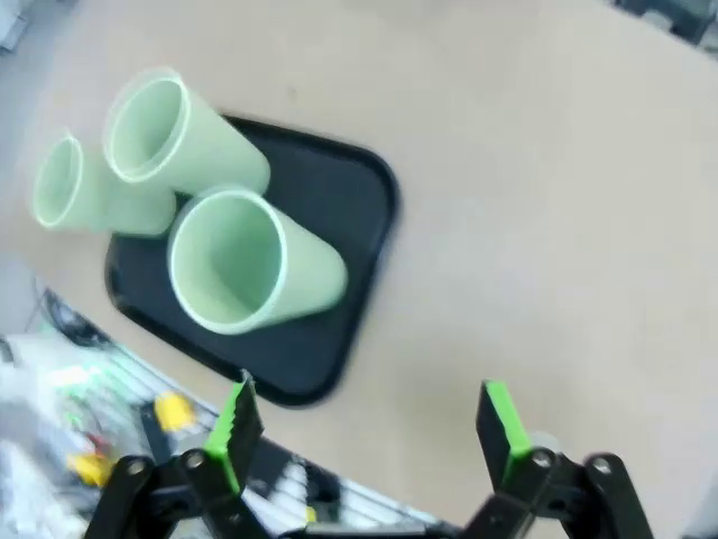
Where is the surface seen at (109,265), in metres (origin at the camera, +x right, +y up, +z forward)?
(-0.331, 0.019, 0.458)

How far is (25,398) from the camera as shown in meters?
0.525

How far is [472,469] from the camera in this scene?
35.6 centimetres

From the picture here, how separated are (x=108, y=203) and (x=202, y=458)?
0.331m

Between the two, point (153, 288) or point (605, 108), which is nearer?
point (605, 108)

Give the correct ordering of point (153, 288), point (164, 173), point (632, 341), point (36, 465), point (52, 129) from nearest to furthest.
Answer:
point (164, 173)
point (632, 341)
point (153, 288)
point (52, 129)
point (36, 465)

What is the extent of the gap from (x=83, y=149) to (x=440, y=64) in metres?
0.357

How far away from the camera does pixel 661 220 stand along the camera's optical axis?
32.1cm

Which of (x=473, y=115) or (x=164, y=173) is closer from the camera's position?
(x=164, y=173)

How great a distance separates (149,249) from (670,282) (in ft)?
1.884

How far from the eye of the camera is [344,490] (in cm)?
53.6

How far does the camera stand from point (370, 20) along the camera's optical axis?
39.4cm

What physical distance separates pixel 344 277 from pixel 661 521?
17.26 inches

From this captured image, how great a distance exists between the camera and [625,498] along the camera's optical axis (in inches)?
2.73

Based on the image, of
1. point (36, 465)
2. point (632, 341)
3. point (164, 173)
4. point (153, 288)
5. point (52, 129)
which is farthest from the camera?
point (36, 465)

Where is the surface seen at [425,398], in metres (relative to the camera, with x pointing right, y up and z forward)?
(0.058, -0.111, 0.372)

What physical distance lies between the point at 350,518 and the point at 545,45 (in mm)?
659

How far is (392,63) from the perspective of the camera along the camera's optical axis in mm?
389

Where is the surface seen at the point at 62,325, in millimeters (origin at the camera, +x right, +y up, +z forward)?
(-582, -87, 632)

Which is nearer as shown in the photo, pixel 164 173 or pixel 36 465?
pixel 164 173

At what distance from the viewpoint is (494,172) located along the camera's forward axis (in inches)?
14.29

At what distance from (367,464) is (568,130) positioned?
38.7 centimetres

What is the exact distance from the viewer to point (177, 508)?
0.086 meters
